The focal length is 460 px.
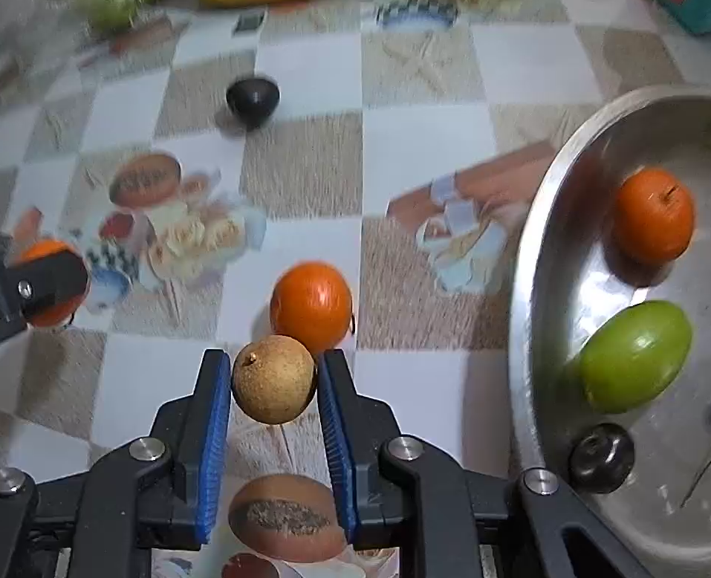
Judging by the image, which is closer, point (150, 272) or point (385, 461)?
point (385, 461)

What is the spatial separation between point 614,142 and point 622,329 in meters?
0.084

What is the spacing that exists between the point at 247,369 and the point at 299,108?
0.170 metres

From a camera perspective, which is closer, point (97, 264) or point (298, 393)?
point (298, 393)

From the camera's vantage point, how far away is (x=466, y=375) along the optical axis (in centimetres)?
18.4

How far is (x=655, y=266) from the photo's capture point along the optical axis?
7.05 inches

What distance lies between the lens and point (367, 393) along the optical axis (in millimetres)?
189

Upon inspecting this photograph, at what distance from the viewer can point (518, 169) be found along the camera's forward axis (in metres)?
0.205

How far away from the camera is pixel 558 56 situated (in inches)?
8.59

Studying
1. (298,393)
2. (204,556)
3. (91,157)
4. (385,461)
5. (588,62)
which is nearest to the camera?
(385,461)

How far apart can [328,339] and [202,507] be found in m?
0.107

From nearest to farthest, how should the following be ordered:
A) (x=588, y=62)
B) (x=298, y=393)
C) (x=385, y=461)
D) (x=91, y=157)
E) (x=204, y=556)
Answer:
(x=385, y=461) < (x=298, y=393) < (x=204, y=556) < (x=588, y=62) < (x=91, y=157)

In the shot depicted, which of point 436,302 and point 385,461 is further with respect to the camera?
point 436,302

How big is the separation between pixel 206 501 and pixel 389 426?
42 millimetres

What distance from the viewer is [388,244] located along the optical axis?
20.6cm

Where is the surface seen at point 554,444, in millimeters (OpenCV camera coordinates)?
(78, 59, 156)

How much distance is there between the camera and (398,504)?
0.249 feet

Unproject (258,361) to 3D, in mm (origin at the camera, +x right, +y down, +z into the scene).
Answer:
(-25, 19, 118)

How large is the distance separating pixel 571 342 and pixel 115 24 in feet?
1.286

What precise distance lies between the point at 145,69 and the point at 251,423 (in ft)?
0.842

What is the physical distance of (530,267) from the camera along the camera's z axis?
0.521ft

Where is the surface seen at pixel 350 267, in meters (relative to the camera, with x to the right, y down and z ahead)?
(-0.002, -0.010, 0.207)

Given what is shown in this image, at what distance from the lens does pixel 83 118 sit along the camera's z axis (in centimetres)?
27.6
